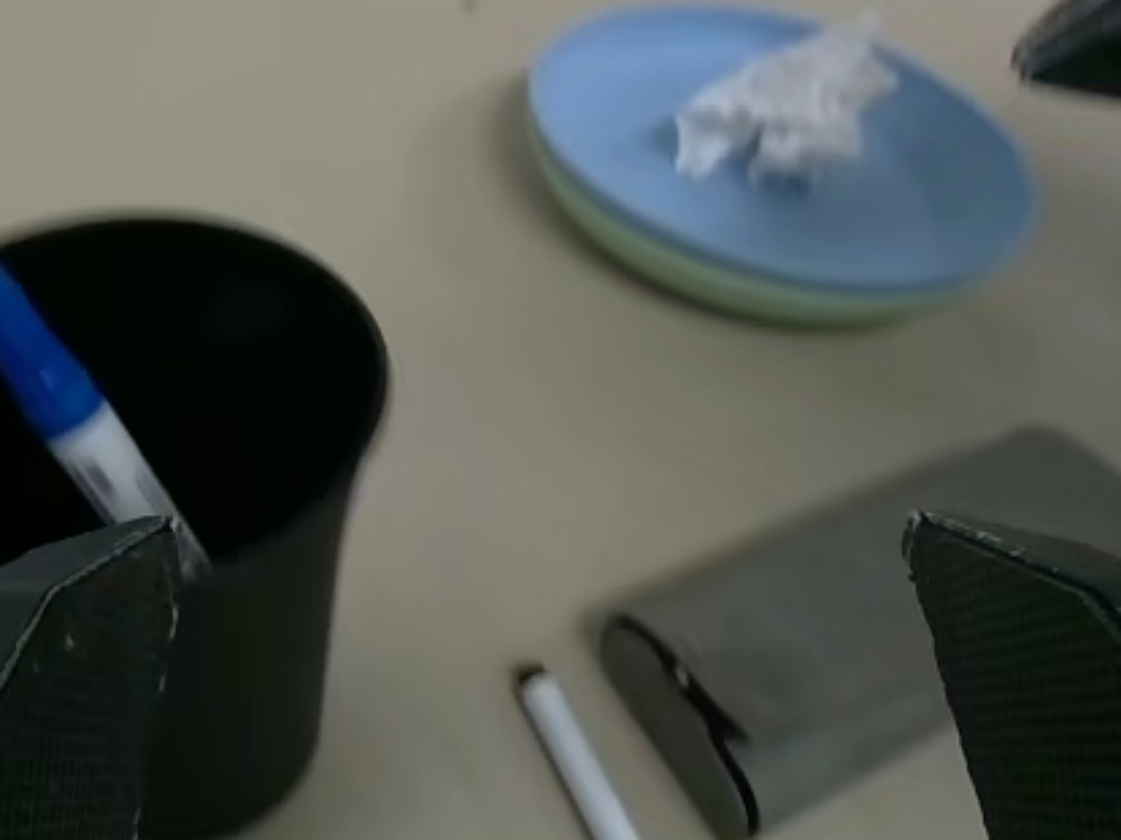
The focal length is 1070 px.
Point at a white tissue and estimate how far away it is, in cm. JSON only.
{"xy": [787, 112], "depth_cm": 36.2}
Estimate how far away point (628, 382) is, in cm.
32.2
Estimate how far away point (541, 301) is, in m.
0.34
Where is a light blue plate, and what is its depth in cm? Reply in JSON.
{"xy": [914, 220], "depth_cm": 37.2}
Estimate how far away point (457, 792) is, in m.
0.23
